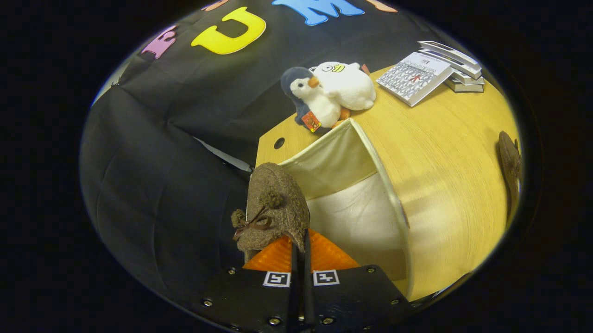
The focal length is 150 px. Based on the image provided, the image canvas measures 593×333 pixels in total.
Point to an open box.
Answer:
(370,153)

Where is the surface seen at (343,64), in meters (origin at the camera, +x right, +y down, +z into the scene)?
(0.121, -0.348, 0.309)

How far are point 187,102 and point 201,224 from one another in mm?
697

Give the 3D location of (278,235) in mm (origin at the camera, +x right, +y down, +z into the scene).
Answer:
(-20, 64, 124)

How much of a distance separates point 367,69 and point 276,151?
475 millimetres

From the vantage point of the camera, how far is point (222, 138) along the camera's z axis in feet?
2.551

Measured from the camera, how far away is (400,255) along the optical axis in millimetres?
181

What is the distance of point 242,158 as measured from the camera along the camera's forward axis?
0.940 meters

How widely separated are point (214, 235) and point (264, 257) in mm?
672

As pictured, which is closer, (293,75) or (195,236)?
(293,75)

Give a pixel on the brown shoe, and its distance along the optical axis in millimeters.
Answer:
(273, 207), 140 millimeters

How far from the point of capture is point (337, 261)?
85mm

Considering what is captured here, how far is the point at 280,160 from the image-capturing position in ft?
1.725

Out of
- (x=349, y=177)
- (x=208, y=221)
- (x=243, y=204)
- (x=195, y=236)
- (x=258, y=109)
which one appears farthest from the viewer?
(x=243, y=204)

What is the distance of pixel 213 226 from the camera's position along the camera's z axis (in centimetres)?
59.5

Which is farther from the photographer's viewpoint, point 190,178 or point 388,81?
point 190,178

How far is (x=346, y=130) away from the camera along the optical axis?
17.4 centimetres

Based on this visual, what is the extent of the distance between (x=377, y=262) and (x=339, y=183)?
0.625 feet

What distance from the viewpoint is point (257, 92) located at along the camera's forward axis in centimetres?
58.7

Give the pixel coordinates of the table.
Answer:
[444, 153]
